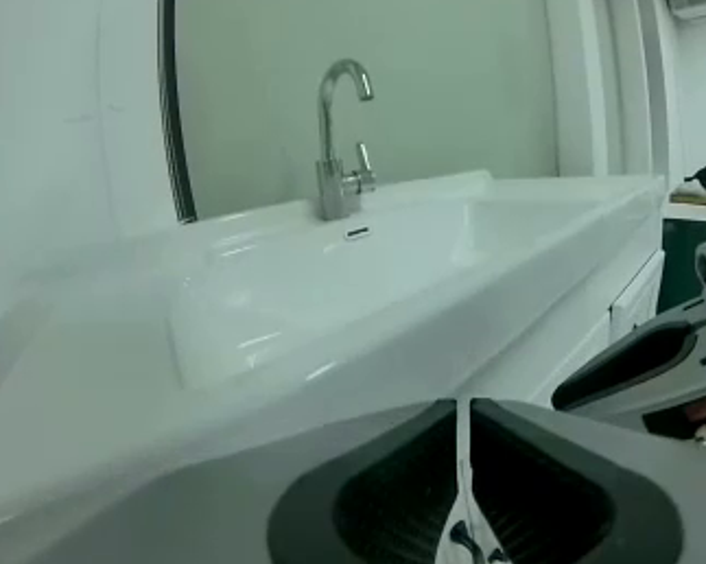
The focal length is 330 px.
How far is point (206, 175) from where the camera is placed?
2.283ft

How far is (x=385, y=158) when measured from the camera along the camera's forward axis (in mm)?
889

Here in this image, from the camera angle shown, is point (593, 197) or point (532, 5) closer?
point (593, 197)

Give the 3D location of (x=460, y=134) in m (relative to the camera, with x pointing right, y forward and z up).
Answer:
(0.340, 1.001, 0.501)

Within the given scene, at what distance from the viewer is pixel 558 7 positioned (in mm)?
1047

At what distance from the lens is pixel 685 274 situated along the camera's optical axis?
556 mm

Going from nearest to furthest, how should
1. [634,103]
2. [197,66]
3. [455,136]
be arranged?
[197,66] < [455,136] < [634,103]

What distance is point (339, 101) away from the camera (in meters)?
0.79

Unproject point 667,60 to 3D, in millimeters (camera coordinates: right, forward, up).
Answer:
(2920, 1794, 2206)

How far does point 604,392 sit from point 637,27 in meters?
2.83

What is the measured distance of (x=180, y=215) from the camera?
0.67m

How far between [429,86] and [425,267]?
64.1cm

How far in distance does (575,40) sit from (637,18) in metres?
1.20

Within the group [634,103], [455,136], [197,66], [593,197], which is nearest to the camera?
[593,197]

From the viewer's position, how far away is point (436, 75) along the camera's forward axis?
904mm

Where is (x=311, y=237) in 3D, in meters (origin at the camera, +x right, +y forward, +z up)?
(-0.070, 0.563, 0.073)

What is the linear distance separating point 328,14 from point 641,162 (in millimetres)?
2361

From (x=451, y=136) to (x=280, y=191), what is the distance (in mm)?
589

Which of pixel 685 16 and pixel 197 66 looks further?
pixel 685 16

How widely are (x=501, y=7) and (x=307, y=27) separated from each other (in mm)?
879

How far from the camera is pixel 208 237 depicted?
551mm

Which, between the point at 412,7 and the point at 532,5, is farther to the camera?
the point at 532,5

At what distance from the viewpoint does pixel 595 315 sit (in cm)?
30.9
